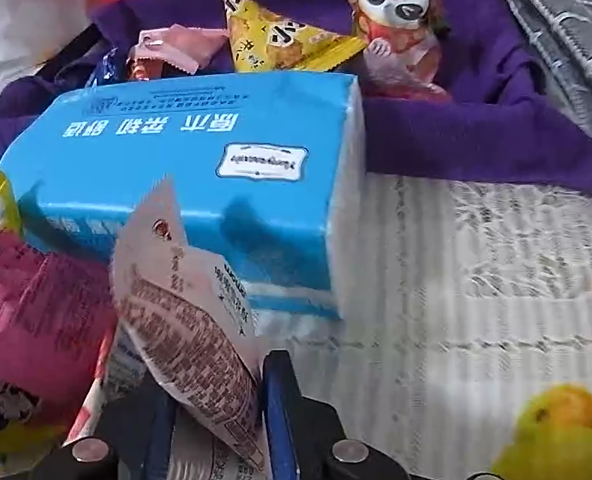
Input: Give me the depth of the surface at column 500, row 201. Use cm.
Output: I'd estimate 19.8 cm.
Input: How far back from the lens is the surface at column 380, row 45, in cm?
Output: Somewhere near 22.1 cm.
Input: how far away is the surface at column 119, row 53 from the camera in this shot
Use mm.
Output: I'd estimate 287 mm.
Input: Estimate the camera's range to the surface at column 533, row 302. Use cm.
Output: It's about 16.3 cm away.
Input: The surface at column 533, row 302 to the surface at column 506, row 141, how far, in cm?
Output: It's about 7.2 cm.
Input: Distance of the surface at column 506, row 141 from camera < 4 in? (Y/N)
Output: N
